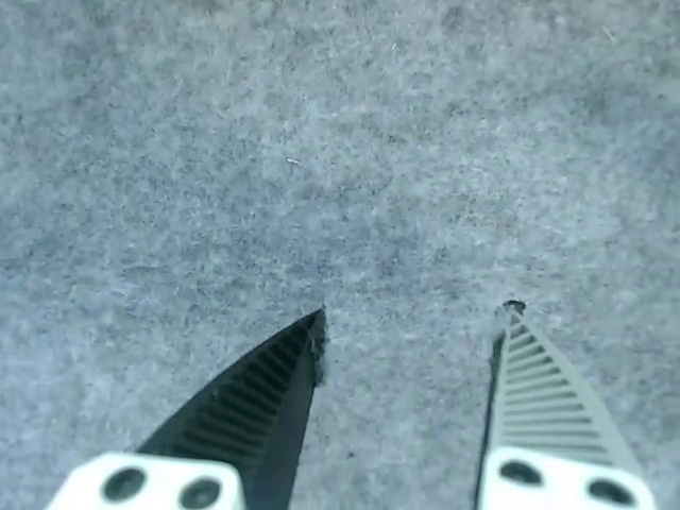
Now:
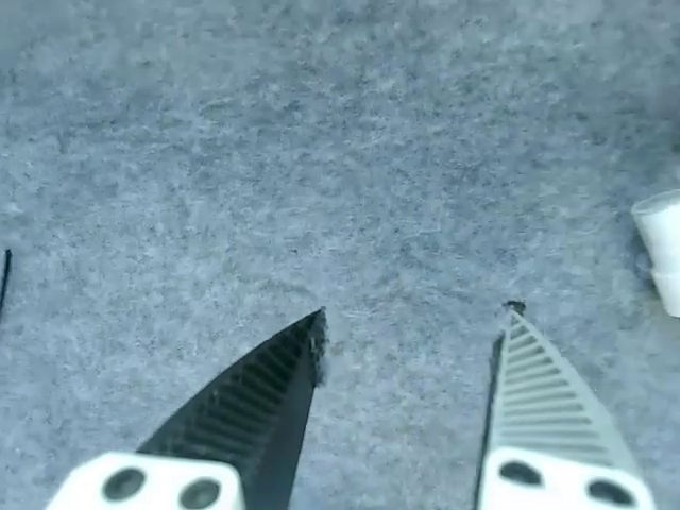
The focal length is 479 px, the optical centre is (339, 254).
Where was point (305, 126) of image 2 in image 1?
[251, 309]
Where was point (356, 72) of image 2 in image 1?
[322, 255]
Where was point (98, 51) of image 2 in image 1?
[10, 182]
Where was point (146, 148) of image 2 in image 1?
[46, 305]
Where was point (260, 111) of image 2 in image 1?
[198, 282]
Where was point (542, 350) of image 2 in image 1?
on the gripper
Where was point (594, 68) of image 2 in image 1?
[608, 294]
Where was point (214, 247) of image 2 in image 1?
[110, 443]
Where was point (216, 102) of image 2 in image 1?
[144, 264]
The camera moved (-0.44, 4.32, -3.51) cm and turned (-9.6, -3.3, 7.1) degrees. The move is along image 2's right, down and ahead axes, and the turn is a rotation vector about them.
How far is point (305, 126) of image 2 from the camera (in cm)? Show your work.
Match in image 1: (251, 309)
Lens distortion: small
Without the rotation = (251, 309) rotated by (9.6, 3.3, -7.1) degrees = (282, 237)
Shift in y = 237 - 126 = 111 px
Pixels from centre = 237 - 254 = -17 px
Depth = (focal length * move down - pixels from centre * move ahead) / shift = (479 * 4.32 - (-17) * (-3.51)) / 111 = (2069.28 - 59.67) / 111 = 2009.61 / 111 = 18.1 cm
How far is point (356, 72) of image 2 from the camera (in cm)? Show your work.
Match in image 1: (322, 255)
Lens distortion: small
Without the rotation = (322, 255) rotated by (9.6, 3.3, -7.1) degrees = (345, 175)
Shift in y = 175 - 72 = 103 px
Pixels from centre = 175 - 254 = -79 px
Depth = (focal length * move down - pixels from centre * move ahead) / shift = (479 * 4.32 - (-79) * (-3.51)) / 103 = (2069.28 - 277.29) / 103 = 1791.99 / 103 = 17.4 cm
